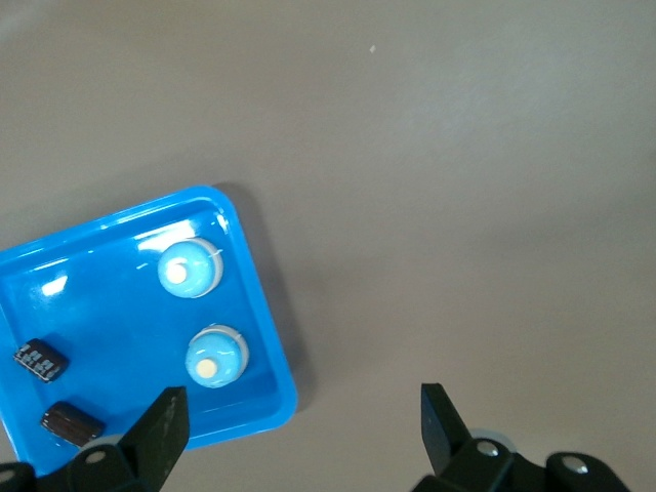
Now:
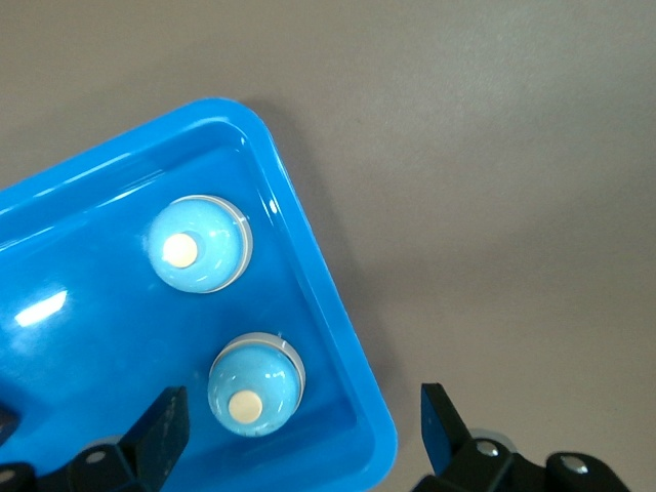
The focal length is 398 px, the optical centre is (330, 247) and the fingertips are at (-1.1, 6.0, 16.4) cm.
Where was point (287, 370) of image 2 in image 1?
[235, 351]
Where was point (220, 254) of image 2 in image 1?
[200, 276]
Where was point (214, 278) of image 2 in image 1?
[196, 289]
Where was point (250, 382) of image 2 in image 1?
[211, 355]
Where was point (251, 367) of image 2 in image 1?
[213, 346]
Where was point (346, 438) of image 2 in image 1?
[269, 397]
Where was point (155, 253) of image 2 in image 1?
[161, 273]
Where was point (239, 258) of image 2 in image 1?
[212, 279]
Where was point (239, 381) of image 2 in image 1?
[204, 354]
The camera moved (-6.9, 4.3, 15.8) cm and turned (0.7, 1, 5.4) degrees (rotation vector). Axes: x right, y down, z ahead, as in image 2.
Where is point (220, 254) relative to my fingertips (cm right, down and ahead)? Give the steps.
Match in image 1: (200, 276)
Lens distortion: small
With the camera's turn undone = (200, 276) rotated by (-0.7, -1, -5.4) degrees = (196, 294)
Shift in y = 294 - 254 = 40 px
Pixels from centre = 294 - 247 = 47 px
Depth = (focal length · move down - pixels from centre · move ahead) / shift = (398 · 4.3 - 47 · 15.8) / 40 = (1711.4 - 742.6) / 40 = 968.8 / 40 = 24.2 cm
Right of the camera = (x - centre x) · depth / focal length = (220 - 330) · 24.2 / 398 = -6.7 cm
Down from the camera = (y - centre y) · depth / focal length = (254 - 247) · 24.2 / 398 = 0.4 cm
Offset = (right, down, depth) - fingertips = (-6.7, 0.4, 24.2) - (-1.1, 6.0, 16.4) = (-5.6, -5.6, 7.8) cm
Between the fingers? no
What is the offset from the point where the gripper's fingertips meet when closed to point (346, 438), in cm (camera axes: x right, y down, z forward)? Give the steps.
Match in image 1: (269, 397)
Lens distortion: small
With the camera's turn undone = (269, 397) rotated by (-0.7, -1, -5.4) degrees = (276, 408)
Shift in x = 276 - 346 = -70 px
Pixels from centre = 276 - 330 = -54 px
Depth = (focal length · move right - pixels from centre · move ahead) / shift = (398 · (-6.9) - (-54) · 15.8) / (-70) = (-2746.2 - (-853.2)) / (-70) = -1893 / (-70) = 27.0 cm
Right of the camera = (x - centre x) · depth / focal length = (346 - 330) · 27.0 / 398 = 1.1 cm
Down from the camera = (y - centre y) · depth / focal length = (438 - 247) · 27.0 / 398 = 13.0 cm
Offset = (right, down, depth) - fingertips = (1.1, 13.0, 27.0) - (-1.1, 6.0, 16.4) = (2.2, 7.0, 10.6) cm
Between the fingers? no
